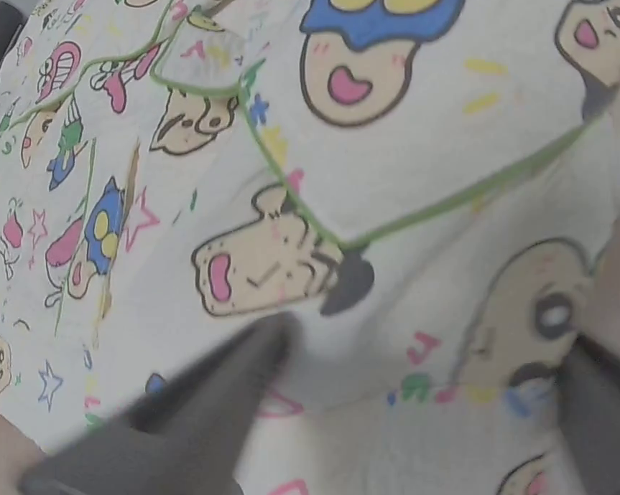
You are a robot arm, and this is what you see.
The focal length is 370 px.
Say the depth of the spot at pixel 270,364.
Approximately 91 millimetres
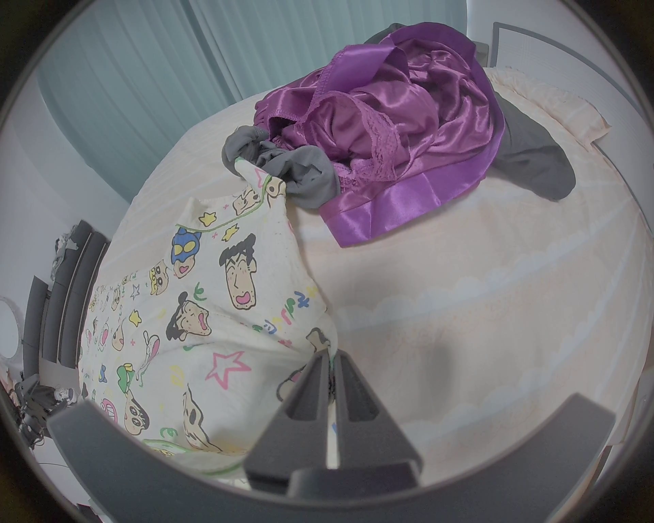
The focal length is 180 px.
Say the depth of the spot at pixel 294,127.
Approximately 147 millimetres
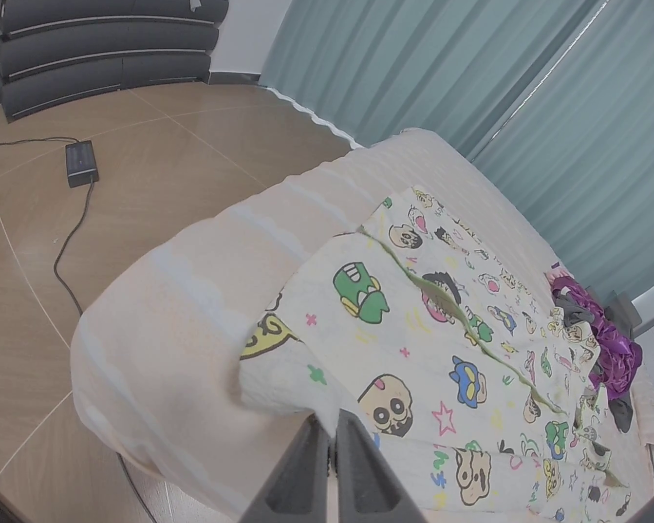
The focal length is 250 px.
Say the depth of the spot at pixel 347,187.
Approximately 299 millimetres
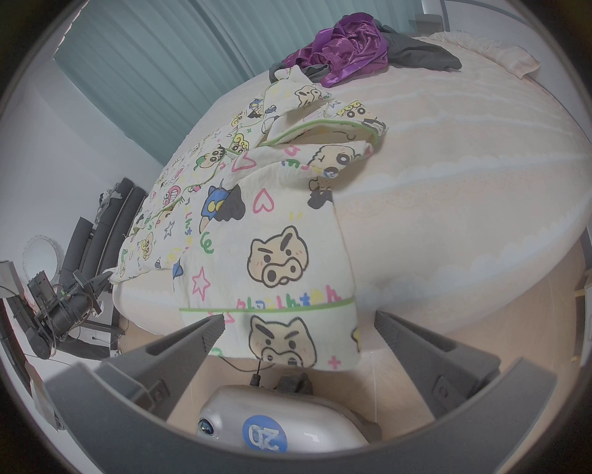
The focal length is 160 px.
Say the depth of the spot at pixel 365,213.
Approximately 105 millimetres
